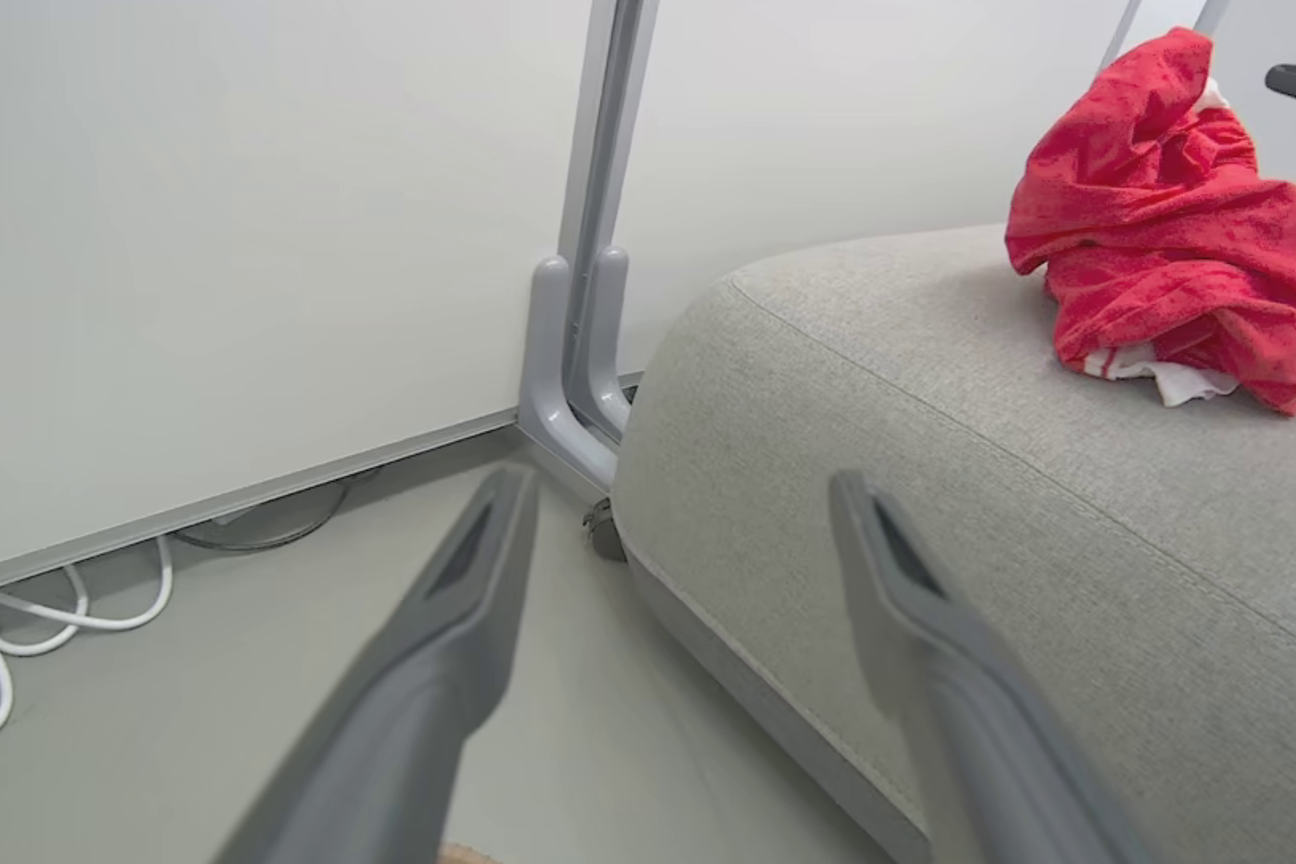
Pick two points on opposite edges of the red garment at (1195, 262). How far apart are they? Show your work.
True size ≈ 14.2 cm
Edge pixels: (1072, 367), (1288, 183)
Size in pixels = √((1288 - 1072)² + (367 - 183)²) = 284 px
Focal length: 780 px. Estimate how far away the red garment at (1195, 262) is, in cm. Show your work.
Depth = focal length · true size / size in pixels = 780 · 14.2 / 284 = 39.0 cm
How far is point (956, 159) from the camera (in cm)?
118.2
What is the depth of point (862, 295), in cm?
49.7
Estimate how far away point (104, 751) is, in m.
0.498
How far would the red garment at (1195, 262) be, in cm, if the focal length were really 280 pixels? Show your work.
Depth = focal length · true size / size in pixels = 280 · 14.2 / 284 = 14.0 cm
